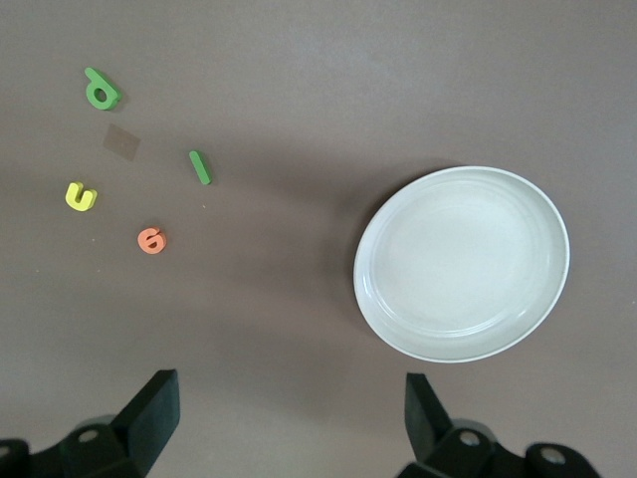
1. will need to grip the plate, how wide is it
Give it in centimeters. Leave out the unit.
19.7
